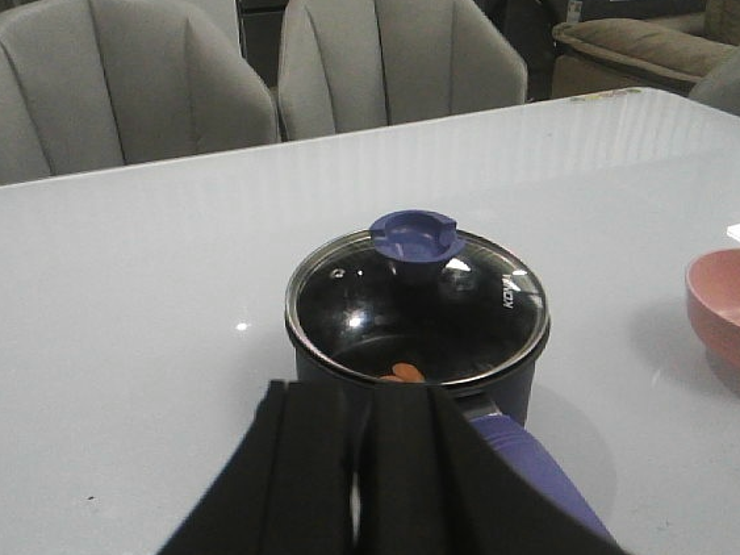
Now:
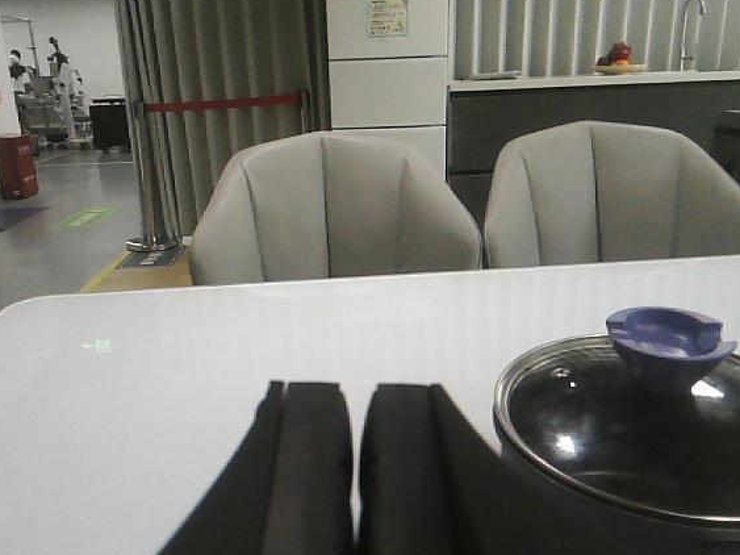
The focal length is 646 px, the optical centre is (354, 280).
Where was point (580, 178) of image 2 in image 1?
[365, 32]
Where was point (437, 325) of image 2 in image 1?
[238, 208]
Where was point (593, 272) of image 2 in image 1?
[373, 138]
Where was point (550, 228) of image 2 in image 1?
[340, 86]
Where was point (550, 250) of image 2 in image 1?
[342, 109]
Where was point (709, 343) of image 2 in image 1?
[446, 241]
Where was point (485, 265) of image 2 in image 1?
[282, 130]
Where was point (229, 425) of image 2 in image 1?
[39, 343]
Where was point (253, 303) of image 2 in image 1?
[40, 200]
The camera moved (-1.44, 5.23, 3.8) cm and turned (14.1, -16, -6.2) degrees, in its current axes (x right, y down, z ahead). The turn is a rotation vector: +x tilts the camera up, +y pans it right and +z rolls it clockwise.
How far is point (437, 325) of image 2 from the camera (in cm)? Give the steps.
Same point in image 1: (238, 208)
Lens distortion: small
With the camera's turn undone = (238, 208) rotated by (-14.1, 16, 6.2) degrees = (420, 366)
Parallax in y = 366 - 325 = 41 px
Pixels from centre = 366 - 280 = 86 px
Depth = (focal length * move down - pixels from centre * move ahead) / parallax = (646 * 5.23 - 86 * 3.8) / 41 = (3378.58 - 326.8) / 41 = 3051.78 / 41 = 74.4 cm
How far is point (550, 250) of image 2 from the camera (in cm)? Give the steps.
Same point in image 1: (342, 109)
Lens distortion: small
With the camera's turn undone = (342, 109) rotated by (-14.1, 16, 6.2) degrees = (534, 279)
Parallax in y = 279 - 250 = 29 px
Pixels from centre = 279 - 280 = -1 px
Depth = (focal length * move down - pixels from centre * move ahead) / parallax = (646 * 5.23 - (-1) * 3.8) / 29 = (3378.58 - (-3.8)) / 29 = 3382.38 / 29 = 116.6 cm
